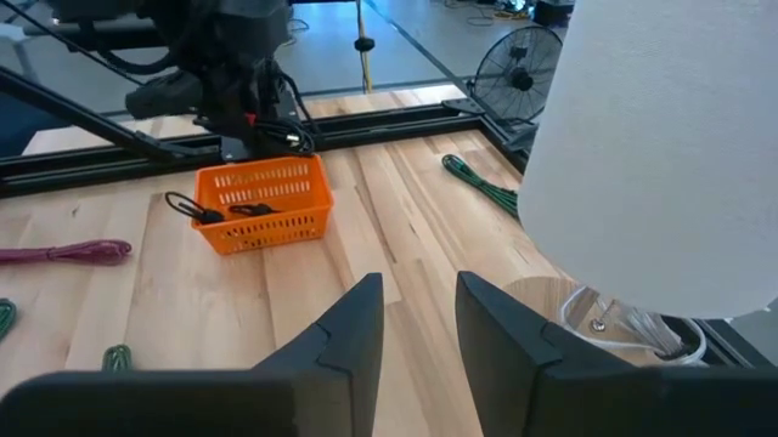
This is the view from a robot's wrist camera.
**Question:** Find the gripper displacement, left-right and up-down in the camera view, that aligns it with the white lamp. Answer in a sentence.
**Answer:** Move 4.3 inches right and 0.2 inches up to align with the white lamp.

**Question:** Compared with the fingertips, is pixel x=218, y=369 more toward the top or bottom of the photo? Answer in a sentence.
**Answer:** Pixel x=218, y=369 is nearer the bottom of the photo than the fingertips.

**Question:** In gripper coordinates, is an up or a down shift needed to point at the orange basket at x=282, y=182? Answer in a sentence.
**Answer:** In the tool frame, the vertical direction toward the orange basket at x=282, y=182 is down.

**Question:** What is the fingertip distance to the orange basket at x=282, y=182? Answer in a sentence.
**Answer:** It measures 17.6 inches.

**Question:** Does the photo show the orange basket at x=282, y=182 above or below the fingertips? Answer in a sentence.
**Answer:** The orange basket at x=282, y=182 appears above the fingertips in the photo.

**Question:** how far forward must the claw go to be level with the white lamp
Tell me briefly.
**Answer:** About 3.0 inches.

